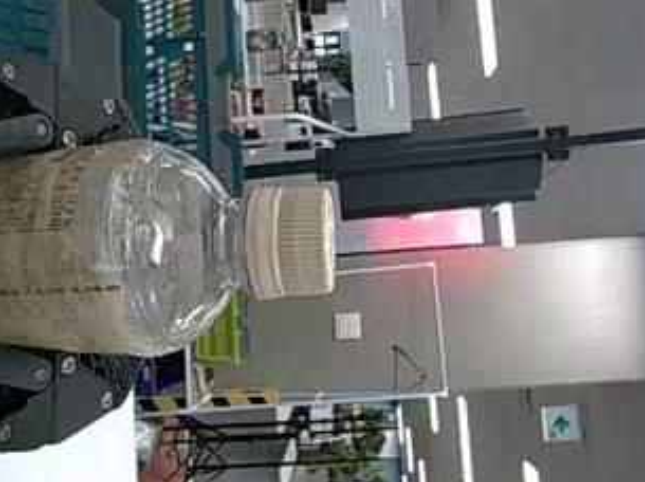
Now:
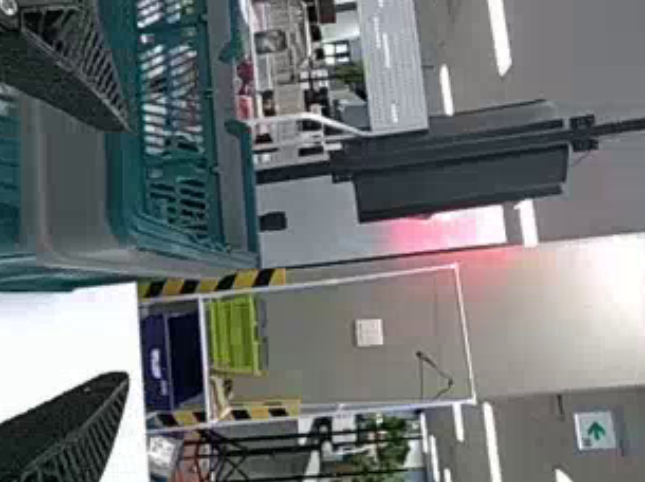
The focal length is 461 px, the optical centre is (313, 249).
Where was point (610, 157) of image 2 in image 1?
[581, 166]
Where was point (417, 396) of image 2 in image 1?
[391, 388]
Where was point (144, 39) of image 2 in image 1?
[149, 51]
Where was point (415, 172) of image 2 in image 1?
[397, 174]
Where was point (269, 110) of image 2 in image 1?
[258, 108]
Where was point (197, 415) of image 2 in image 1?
[178, 401]
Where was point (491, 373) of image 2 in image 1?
[464, 367]
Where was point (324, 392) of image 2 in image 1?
[303, 382]
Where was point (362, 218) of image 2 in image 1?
[345, 216]
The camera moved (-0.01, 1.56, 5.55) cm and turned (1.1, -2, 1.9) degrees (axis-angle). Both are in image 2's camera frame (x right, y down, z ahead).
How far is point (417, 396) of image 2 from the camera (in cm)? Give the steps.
Same point in image 1: (391, 388)
Lens distortion: small
Corrected for the turn = (391, 388) rotated by (-1.1, 2, -1.9) degrees = (413, 396)
Shift in x = 413 − 417 = -4 px, too small to triangulate
Depth by eye ≈ 212.9 cm
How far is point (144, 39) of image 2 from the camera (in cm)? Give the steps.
Same point in image 1: (149, 51)
Lens distortion: small
Corrected for the turn = (149, 51) rotated by (-1.1, 2, -1.9) degrees = (162, 69)
Shift in y = 69 − 39 = 30 px
Pixels from centre = 69 − 249 = -180 px
Depth = (focal length × move down − pixels from centre × move ahead) ÷ shift = (461 × 1.56 − (-180) × 5.55) ÷ 30 = (719.16 − (-999)) ÷ 30 = 1718.16 ÷ 30 = 57.3 cm
